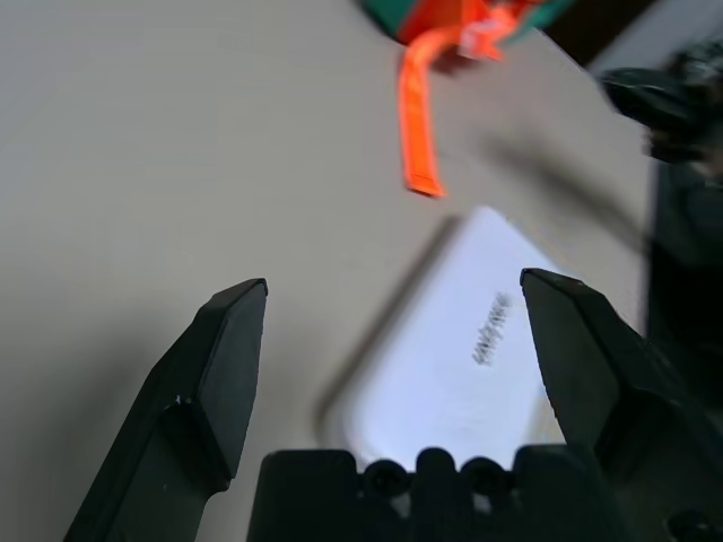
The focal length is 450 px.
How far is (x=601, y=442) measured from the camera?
0.080m

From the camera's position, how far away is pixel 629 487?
0.255 ft

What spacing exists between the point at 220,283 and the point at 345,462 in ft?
0.527

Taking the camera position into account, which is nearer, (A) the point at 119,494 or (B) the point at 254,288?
(A) the point at 119,494

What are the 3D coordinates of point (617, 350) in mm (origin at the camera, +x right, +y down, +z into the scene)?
(47, 14, 81)

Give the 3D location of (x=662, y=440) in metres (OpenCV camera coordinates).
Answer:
(0.049, 0.027, 0.072)

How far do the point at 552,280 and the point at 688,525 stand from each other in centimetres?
5.7

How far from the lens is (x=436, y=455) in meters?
0.063

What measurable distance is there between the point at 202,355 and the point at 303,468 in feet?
0.114

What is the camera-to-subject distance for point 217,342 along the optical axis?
0.296 ft

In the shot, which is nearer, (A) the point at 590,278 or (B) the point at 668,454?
(B) the point at 668,454

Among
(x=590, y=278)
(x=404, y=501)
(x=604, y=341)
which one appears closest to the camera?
(x=404, y=501)

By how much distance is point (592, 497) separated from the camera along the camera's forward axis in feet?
0.184

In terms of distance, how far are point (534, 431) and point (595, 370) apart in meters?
0.206

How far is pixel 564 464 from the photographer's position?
0.061 metres

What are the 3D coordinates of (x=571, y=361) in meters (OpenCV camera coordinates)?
(0.045, 0.019, 0.094)

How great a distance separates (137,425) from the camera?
0.073m

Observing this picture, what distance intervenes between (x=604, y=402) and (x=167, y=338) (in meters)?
0.163

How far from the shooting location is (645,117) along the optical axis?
319 millimetres

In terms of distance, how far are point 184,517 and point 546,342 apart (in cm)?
8.6

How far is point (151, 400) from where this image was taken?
77 millimetres

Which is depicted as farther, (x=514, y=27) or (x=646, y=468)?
(x=514, y=27)

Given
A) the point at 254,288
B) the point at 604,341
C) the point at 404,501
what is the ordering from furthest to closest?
1. the point at 254,288
2. the point at 604,341
3. the point at 404,501
